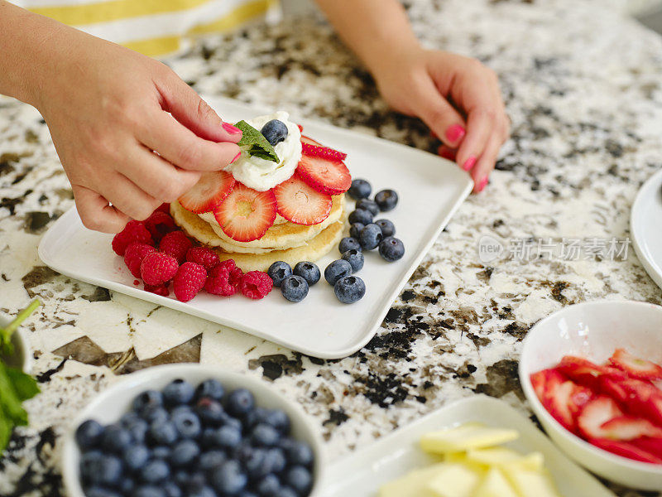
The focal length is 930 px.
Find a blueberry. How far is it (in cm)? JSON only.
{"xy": [100, 469], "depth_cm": 36.2}
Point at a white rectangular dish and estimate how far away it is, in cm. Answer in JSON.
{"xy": [320, 306], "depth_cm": 47.1}
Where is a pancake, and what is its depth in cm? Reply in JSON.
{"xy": [268, 257], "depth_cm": 49.1}
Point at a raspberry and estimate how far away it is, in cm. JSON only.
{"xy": [131, 237], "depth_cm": 48.3}
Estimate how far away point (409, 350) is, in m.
0.451
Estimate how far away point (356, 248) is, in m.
0.499
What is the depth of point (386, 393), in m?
0.430
